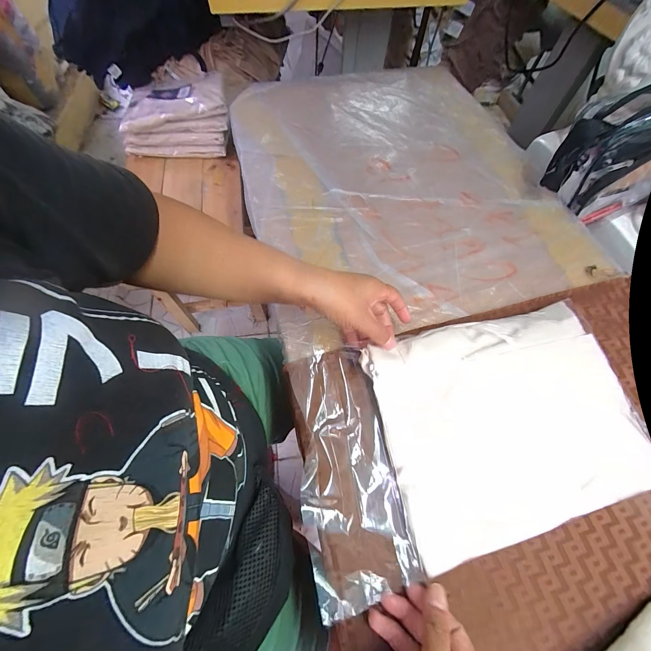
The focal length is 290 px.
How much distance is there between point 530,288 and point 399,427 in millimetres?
275

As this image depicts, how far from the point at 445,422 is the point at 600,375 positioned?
6.88 inches

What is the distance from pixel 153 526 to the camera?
0.155m

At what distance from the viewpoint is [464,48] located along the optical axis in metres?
0.985

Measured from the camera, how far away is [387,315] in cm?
33.3

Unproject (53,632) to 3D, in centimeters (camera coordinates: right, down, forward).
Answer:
(-11.0, 12.4, 11.6)

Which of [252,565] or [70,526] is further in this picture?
[252,565]

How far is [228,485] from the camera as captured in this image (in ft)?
0.844

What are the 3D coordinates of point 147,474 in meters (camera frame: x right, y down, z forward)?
(-0.100, 0.083, 0.161)

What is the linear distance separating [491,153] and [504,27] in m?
0.790

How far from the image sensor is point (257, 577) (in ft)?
0.881

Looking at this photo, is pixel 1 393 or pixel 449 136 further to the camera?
pixel 449 136

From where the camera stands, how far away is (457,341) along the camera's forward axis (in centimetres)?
32.0

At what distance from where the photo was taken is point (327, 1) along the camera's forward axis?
56.8 cm

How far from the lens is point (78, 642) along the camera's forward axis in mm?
119

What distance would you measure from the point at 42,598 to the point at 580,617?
398mm

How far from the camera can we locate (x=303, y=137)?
1.695ft

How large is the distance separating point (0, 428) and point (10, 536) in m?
0.043

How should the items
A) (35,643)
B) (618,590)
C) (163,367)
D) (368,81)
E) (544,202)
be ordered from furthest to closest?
(368,81) > (544,202) > (618,590) > (163,367) > (35,643)

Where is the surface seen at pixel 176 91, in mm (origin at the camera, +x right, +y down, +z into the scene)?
(-367, -579, 708)

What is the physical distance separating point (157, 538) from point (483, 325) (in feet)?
1.156

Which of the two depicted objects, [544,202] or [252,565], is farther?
[544,202]

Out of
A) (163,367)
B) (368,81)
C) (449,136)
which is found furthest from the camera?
(368,81)
